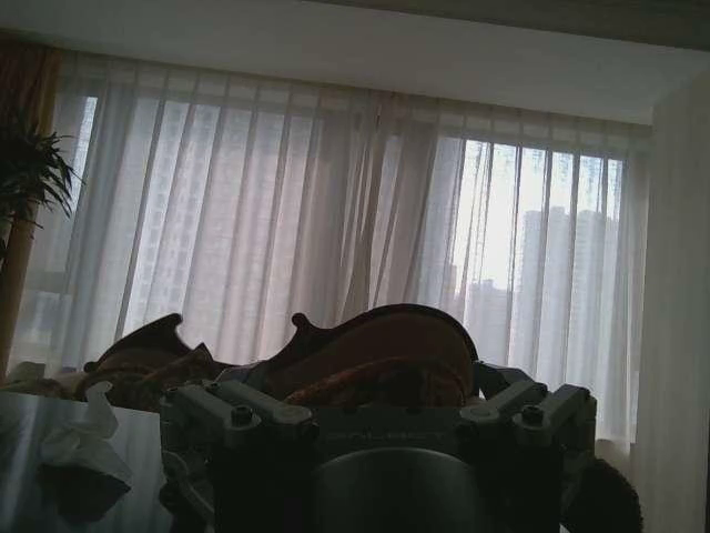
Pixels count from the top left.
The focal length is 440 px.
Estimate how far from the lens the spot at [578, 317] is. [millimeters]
Around 2476 mm.
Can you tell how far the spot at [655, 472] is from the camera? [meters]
Roughly 1.800 m.
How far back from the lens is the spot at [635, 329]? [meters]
About 2.485 m.
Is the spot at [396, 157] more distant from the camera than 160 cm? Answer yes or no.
yes
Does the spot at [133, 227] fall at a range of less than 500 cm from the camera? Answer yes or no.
yes
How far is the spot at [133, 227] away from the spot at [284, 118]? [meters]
1.092 m or so.
